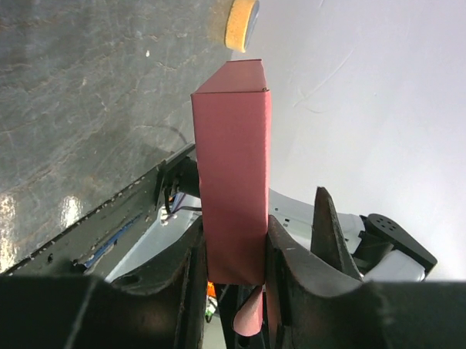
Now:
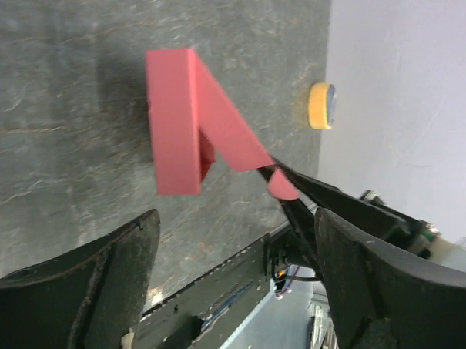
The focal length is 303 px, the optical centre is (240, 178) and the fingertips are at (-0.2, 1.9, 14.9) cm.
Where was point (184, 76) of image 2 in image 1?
out of view
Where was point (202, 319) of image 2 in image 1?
[82, 263]
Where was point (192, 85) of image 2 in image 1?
out of view
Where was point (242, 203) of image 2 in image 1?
[143, 127]
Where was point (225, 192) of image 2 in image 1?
[126, 115]
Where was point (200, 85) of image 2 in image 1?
out of view
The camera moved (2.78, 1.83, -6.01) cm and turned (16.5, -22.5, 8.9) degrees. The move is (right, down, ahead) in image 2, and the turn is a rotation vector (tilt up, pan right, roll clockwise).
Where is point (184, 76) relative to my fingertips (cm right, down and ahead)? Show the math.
Match in image 1: out of view, so can't triangulate
Estimated depth ≈ 16.1 cm
Right of the camera = (x − centre x) × depth ÷ focal length = (184 − 240) × 16.1 ÷ 303 = -3.0 cm
Down from the camera = (y − centre y) × depth ÷ focal length = (76 − 178) × 16.1 ÷ 303 = -5.4 cm
Offset = (right, down, depth) − fingertips = (-3.0, -5.4, 16.1) − (-0.2, 1.9, 14.9) = (-2.8, -7.3, 1.2) cm
Between the fingers? no
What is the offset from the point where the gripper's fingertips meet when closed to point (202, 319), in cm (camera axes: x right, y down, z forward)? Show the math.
Match in image 1: (82, 263)
Lens distortion: small
With the camera's turn undone = (82, 263) rotated by (-16.5, 22.5, -8.9) degrees = (224, 369)
Disparity in y = 369 − 319 = 50 px
Pixels from centre = 369 − 178 = 191 px
Depth = (focal length × move down − pixels from centre × move ahead) ÷ disparity = (303 × 1.83 − 191 × (-6.01)) ÷ 50 = (554.49 − (-1147.91)) ÷ 50 = 1702.4 ÷ 50 = 34.0 cm
Right of the camera = (x − centre x) × depth ÷ focal length = (202 − 240) × 34.0 ÷ 303 = -4.3 cm
Down from the camera = (y − centre y) × depth ÷ focal length = (319 − 178) × 34.0 ÷ 303 = 15.8 cm
Offset = (right, down, depth) − fingertips = (-4.3, 15.8, 34.0) − (-0.2, 1.9, 14.9) = (-4.1, 13.9, 19.1) cm
Between the fingers? no
